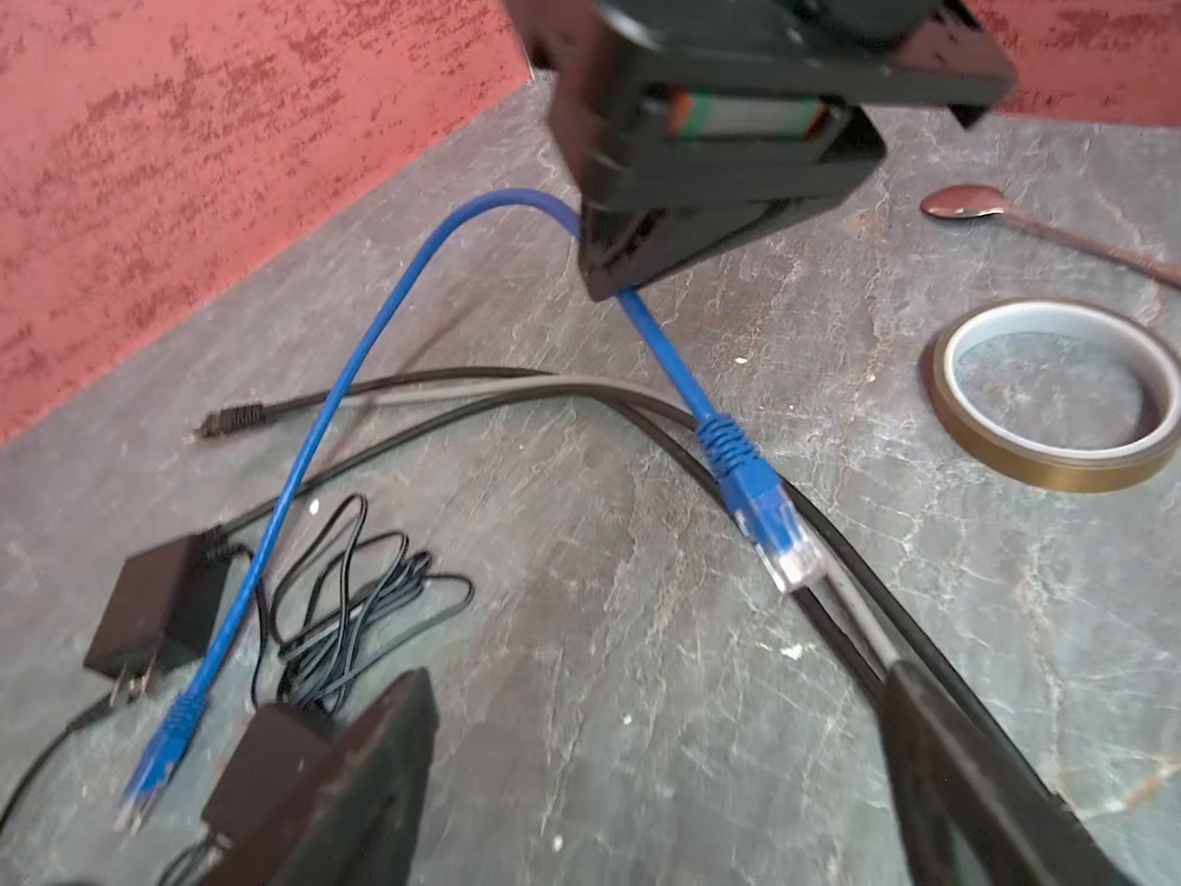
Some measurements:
Question: Quick one: tapping the tape roll to move it farther from the black adapter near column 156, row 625. left or right side, as seen in the image? Return JSON.
Answer: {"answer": "left"}

Question: If a text caption were centered exactly between the black adapter and the tape roll, on which side of the caption would the tape roll be: right or left? Return JSON.
Answer: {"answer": "right"}

Question: If the photo were read like a map with north at the top, which of the tape roll or the black adapter would be further north? Return JSON.
Answer: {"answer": "the tape roll"}

